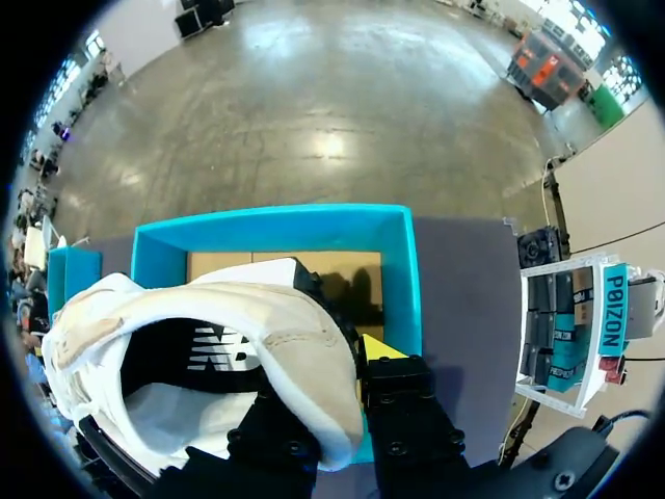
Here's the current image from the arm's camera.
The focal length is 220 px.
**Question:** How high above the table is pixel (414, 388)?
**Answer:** Around 26 cm.

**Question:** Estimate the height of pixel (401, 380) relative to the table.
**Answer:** Around 26 cm.

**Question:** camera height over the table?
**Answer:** Around 34 cm.

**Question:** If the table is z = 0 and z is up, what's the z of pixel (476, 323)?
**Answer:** Around 0 cm.

